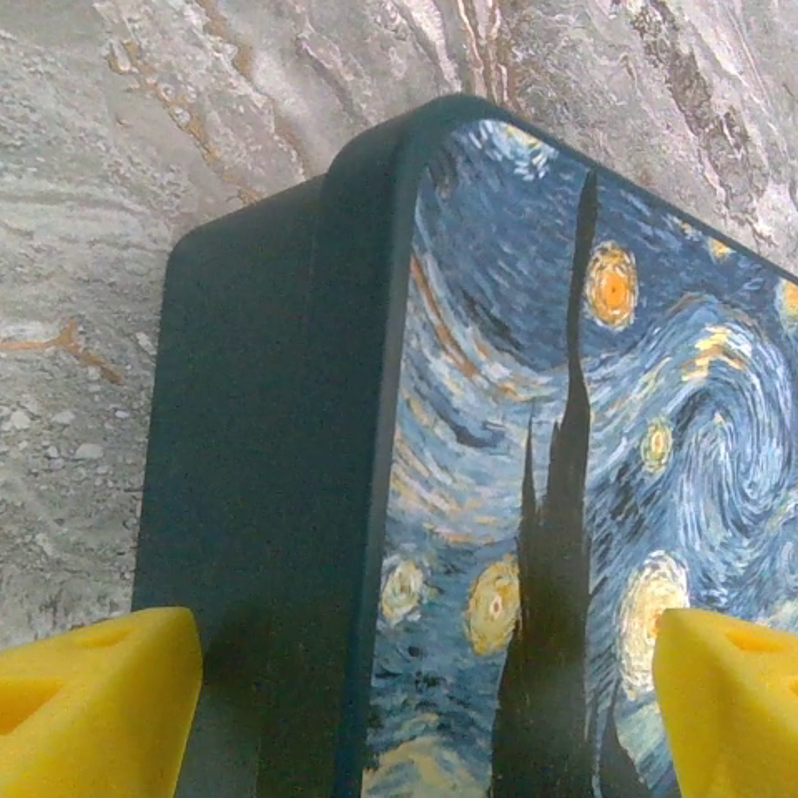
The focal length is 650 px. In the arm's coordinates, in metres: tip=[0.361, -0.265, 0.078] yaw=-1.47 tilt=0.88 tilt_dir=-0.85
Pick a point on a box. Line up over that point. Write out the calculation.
Box: at (487, 411)
Going straight down, the gripper lands at: (419, 640)
Error right in the image ≈ -0.004 m
Error up in the image ≈ 0.033 m
Image right, in the arm's axes = (cos(yaw), sin(yaw)) = (cos(-1.47), sin(-1.47)) = (0.101, -0.995)
Image up, in the arm's axes = (-sin(yaw), cos(yaw)) = (0.995, 0.101)
Move = error right × image right + error up × image up = -0.004 × (0.101, -0.995) + 0.033 × (0.995, 0.101) = (0.032, 0.007) m
Target = tip + move = (0.361, -0.265) + (0.032, 0.007) = (0.393, -0.258) m
Distance to move = √(0.032² + 0.007²) = 0.033 m
Lined up to begin with (within 0.02 m)? 0.033 ≥ 0.02, so no
